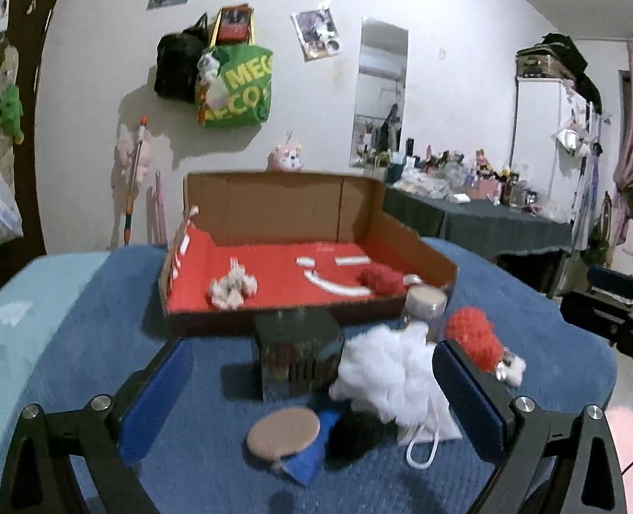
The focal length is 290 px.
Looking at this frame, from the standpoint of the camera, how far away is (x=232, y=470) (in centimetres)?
15.4

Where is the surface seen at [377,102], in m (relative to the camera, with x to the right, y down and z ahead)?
(0.325, -0.815, 1.364)

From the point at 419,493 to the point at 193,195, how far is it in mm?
501

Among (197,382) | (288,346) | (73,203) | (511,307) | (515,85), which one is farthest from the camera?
(515,85)

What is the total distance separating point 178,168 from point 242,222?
3.135ft

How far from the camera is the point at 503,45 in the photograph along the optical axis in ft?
4.51

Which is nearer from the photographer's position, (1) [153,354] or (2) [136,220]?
(1) [153,354]

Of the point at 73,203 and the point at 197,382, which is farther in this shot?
the point at 73,203

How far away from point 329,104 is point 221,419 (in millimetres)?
1428

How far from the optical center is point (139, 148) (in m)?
1.04

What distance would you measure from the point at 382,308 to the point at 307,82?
128.5 centimetres

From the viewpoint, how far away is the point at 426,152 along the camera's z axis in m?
1.55

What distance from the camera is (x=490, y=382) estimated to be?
72 millimetres

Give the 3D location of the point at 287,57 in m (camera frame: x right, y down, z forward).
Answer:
(-0.133, -0.951, 1.155)

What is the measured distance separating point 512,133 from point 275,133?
5.671 feet

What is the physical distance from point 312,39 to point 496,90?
1334mm

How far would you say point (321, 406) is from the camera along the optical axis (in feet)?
0.73

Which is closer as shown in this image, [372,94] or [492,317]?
[492,317]

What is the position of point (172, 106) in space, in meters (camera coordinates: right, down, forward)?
(-0.663, -0.698, 1.098)

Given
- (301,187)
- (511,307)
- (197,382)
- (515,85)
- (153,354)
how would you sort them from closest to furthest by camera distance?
1. (197,382)
2. (153,354)
3. (511,307)
4. (301,187)
5. (515,85)

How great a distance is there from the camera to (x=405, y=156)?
1.40 meters

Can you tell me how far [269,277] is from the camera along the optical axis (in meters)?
0.42

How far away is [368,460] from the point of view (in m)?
0.17
